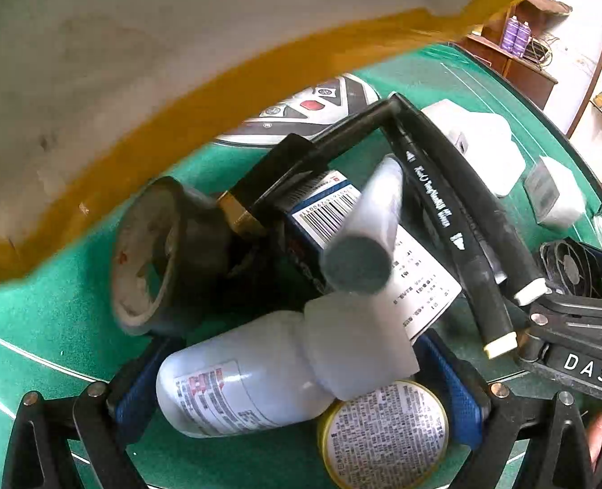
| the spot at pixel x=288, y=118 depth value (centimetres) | 21.6 |
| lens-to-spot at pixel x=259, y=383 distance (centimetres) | 6.5 |
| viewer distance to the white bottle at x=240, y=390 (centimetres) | 6.6 |
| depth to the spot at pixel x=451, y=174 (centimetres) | 11.4 |
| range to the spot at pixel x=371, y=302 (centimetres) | 7.1 |
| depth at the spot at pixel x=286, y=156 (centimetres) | 12.1 |
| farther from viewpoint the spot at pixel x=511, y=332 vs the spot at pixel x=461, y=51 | spot at pixel x=461, y=51 |
